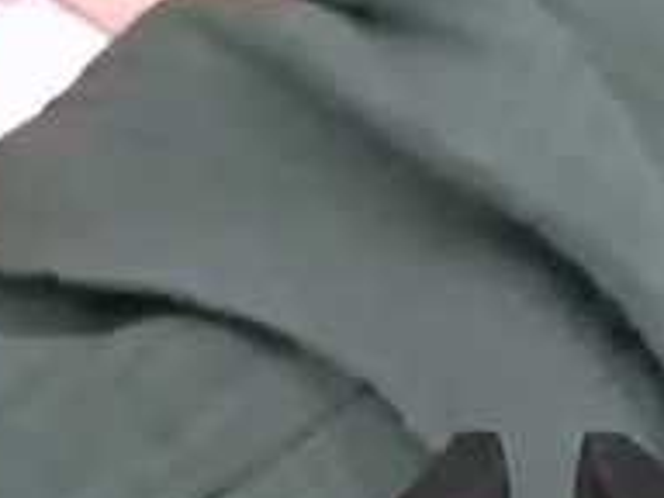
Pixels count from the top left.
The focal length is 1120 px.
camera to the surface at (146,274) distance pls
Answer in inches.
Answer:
5.2 inches.
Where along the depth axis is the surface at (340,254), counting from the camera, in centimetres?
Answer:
14.1 centimetres.
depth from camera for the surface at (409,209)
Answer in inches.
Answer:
5.7 inches.
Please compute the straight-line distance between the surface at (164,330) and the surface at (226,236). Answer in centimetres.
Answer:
1.4 centimetres.
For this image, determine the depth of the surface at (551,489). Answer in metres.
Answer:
0.135 metres.
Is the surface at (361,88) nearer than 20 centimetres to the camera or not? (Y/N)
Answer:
Y.
